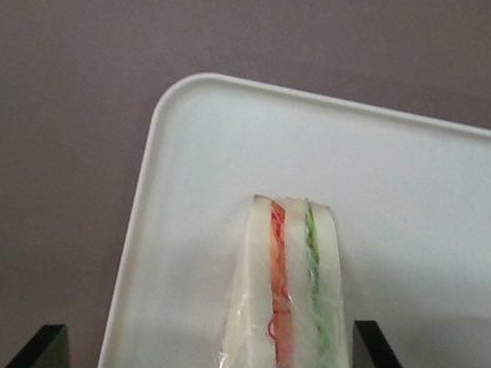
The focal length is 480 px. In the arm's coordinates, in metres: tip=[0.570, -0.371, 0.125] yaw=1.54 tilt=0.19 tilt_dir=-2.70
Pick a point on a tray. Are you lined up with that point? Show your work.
Tray: at (440, 182)
Where the gripper would land: (236, 249)
Gap right in the picture ≈ 0.115 m
Gap up in the picture ≈ 0.036 m
Picture right, in the arm's axes = (cos(yaw), sin(yaw)) = (cos(1.54), sin(1.54)) = (0.031, 1.000)
Picture up, in the arm's axes = (-sin(yaw), cos(yaw)) = (-1.000, 0.031)
Move = gap right × picture right + gap up × picture up = 0.115 × (0.031, 1.000) + 0.036 × (-1.000, 0.031) = (-0.032, 0.116) m
Goal = tip + move = (0.570, -0.371) + (-0.032, 0.116) = (0.538, -0.255) m
Length of the move = √((-0.032)² + 0.116²) = 0.120 m
Lined up (within 0.02 m)? 0.120 ≥ 0.02, so no
